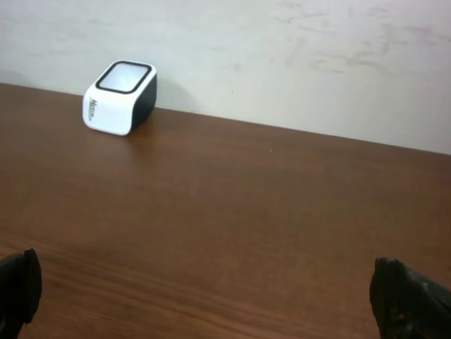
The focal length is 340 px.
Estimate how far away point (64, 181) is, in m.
0.421
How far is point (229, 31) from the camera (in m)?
0.561
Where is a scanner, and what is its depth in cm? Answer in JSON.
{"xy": [120, 98], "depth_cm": 52.0}
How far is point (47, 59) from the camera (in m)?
0.666
